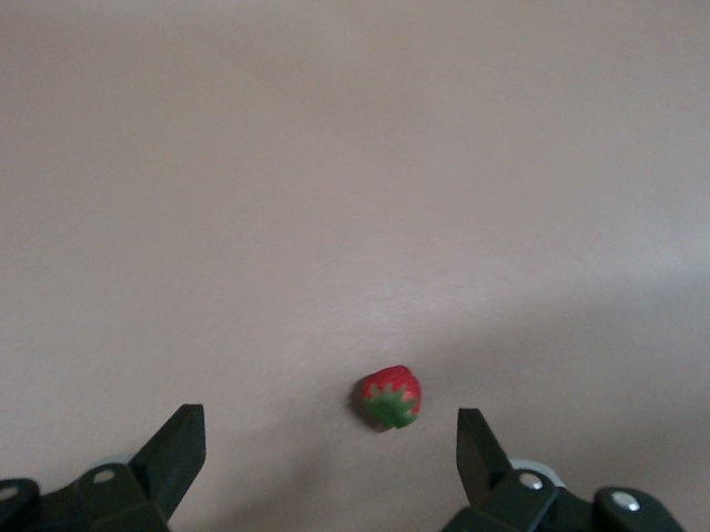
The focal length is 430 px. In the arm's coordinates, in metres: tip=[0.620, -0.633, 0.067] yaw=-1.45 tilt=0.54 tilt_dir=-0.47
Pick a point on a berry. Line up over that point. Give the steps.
Berry: pixel (388, 395)
Where the gripper would land: (299, 432)
Gap right in the image ≈ 0.039 m
Gap up in the image ≈ 0.017 m
Image right, in the arm's axes = (cos(yaw), sin(yaw)) = (cos(-1.45), sin(-1.45)) = (0.121, -0.993)
Image up, in the arm's axes = (-sin(yaw), cos(yaw)) = (0.993, 0.121)
Move = gap right × image right + gap up × image up = 0.039 × (0.121, -0.993) + 0.017 × (0.993, 0.121) = (0.022, -0.037) m
New position = tip + move = (0.620, -0.633) + (0.022, -0.037) = (0.642, -0.670) m
Length of the move = √(0.022² + (-0.037)²) = 0.043 m
Lined up to begin with (within 0.02 m)? 0.043 ≥ 0.02, so no
